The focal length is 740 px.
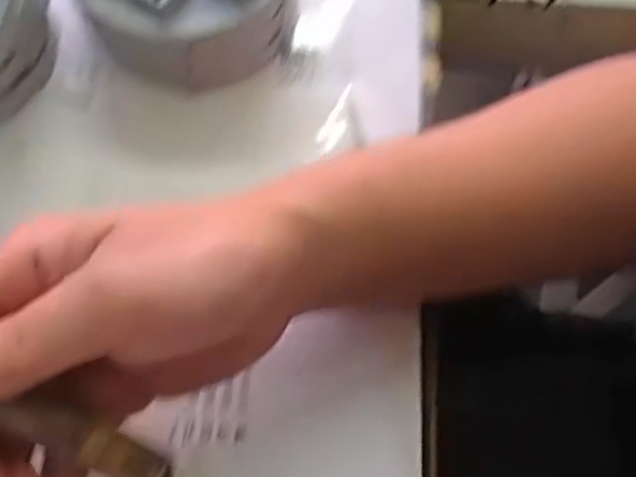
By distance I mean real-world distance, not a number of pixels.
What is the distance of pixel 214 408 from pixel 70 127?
0.150 meters

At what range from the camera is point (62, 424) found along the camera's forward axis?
228mm

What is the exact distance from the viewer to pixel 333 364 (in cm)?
31.0

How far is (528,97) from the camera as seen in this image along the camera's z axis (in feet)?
1.064

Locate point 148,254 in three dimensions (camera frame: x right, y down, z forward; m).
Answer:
(-0.051, 0.005, 0.220)

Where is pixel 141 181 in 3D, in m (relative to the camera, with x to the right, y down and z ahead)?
(-0.083, -0.026, 0.346)

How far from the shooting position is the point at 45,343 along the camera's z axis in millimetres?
209

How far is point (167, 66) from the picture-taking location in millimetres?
356

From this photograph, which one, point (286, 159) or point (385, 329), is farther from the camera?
point (286, 159)

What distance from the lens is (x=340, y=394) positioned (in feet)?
1.006

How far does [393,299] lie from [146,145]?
0.458 ft

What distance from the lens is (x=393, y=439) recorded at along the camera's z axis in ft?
0.982

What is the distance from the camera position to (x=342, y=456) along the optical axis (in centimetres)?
29.8

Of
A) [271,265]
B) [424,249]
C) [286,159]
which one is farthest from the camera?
[286,159]

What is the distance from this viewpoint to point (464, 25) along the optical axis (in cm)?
41.2

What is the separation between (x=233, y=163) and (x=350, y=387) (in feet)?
0.399

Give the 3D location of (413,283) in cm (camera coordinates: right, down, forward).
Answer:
(3.7, 1.9, 29.8)

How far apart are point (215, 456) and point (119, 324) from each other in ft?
0.331

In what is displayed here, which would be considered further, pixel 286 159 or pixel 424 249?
pixel 286 159

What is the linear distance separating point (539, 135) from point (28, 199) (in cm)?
22.4

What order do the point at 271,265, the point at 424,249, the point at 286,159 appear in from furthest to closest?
the point at 286,159, the point at 424,249, the point at 271,265

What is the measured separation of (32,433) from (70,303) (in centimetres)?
4.7
